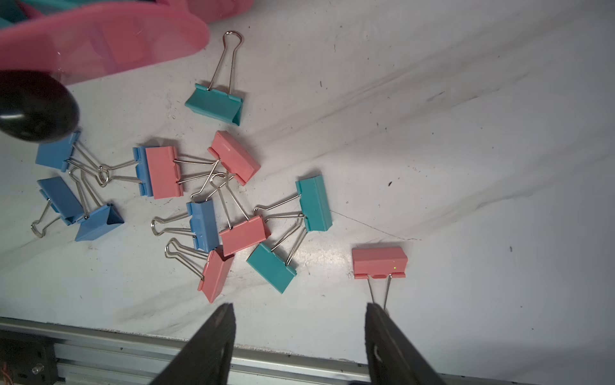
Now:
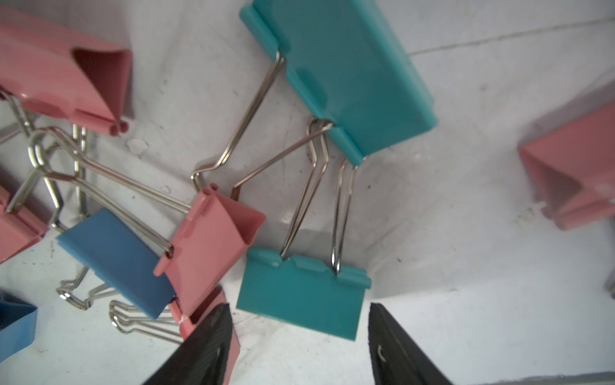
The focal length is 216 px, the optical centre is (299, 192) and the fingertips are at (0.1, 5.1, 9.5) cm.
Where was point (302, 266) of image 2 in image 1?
[276, 257]
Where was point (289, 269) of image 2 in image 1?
[271, 256]
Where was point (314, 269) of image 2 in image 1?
[279, 260]
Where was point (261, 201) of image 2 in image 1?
[272, 228]
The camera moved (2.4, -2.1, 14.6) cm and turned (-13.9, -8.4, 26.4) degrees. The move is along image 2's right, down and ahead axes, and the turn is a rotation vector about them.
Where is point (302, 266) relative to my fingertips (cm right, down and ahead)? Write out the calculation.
In image 1: (276, 257)
Lens distortion: small
Corrected for the turn = (276, 257) rotated by (13.9, 8.4, -26.4) degrees = (326, 201)
Disparity in y = 201 - 266 = -65 px
Pixels from centre = 201 - 192 = 9 px
Depth = (focal length * move down - pixels from centre * move ahead) / disparity = (216 * (-2.1) - 9 * 14.6) / (-65) = (-453.6 - 131.4) / (-65) = -585 / (-65) = 9.0 cm
Right of the camera ~ 0.1 cm
Down from the camera ~ 2.9 cm
Offset = (right, down, depth) - fingertips = (0.1, 2.9, 9.0) - (0.1, 5.1, 9.5) = (0.0, -2.2, -0.5) cm
Between the fingers? no
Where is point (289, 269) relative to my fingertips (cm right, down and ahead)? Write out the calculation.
In image 1: (271, 256)
Lens distortion: small, but non-square pixels can throw off triangulation
Estimated depth ~ 8.6 cm
Right of the camera ~ -0.4 cm
Down from the camera ~ 2.9 cm
Offset = (right, down, depth) - fingertips = (-0.4, 2.9, 8.6) - (0.1, 5.1, 9.5) = (-0.5, -2.2, -0.9) cm
Between the fingers? no
